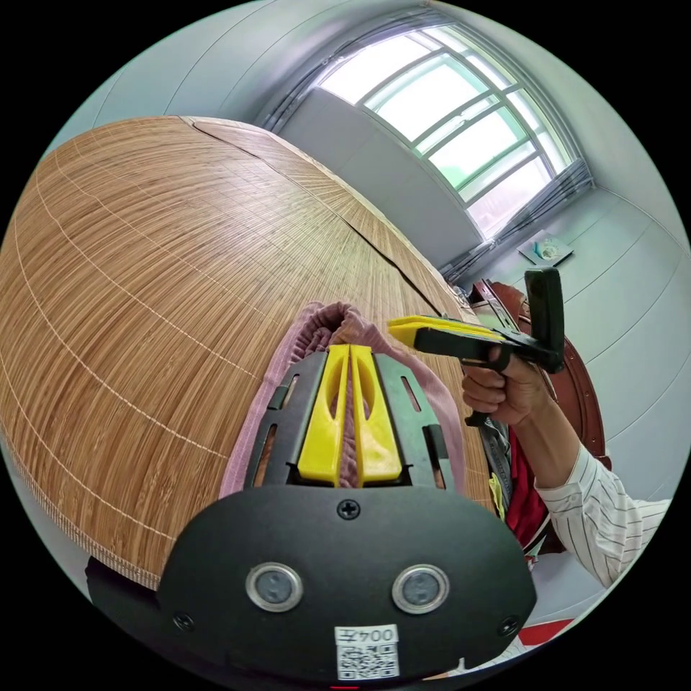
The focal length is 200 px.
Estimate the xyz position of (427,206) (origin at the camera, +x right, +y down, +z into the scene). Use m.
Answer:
(0.854, -1.534, 1.743)

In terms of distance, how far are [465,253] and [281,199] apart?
2.44 m

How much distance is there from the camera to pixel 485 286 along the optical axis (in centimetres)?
183.4

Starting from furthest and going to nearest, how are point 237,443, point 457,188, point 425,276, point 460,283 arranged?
point 460,283 > point 457,188 > point 425,276 > point 237,443

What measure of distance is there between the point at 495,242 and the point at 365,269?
2.44 meters

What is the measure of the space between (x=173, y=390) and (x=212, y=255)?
17.1cm

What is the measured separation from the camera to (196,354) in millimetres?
144

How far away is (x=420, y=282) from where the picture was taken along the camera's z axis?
85.2cm

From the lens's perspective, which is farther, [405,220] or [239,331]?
[405,220]

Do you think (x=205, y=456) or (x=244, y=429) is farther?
(x=244, y=429)

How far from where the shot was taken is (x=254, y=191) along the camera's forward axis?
33.6 cm

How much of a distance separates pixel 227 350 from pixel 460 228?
2609 mm

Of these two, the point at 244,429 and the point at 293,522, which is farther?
the point at 244,429

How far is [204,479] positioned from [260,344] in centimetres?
13.3

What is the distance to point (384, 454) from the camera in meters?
0.07

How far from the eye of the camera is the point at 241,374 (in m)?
0.17

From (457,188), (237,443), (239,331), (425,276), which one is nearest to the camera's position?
(237,443)

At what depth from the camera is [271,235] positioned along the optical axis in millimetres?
298

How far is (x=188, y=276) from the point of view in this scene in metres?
0.17

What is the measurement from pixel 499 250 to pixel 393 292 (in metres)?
2.44

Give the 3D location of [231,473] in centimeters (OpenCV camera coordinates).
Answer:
(-8.4, 8.9, 11.8)

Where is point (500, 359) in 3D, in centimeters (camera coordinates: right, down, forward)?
(13.8, 0.7, 15.2)

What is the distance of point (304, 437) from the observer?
0.07 m
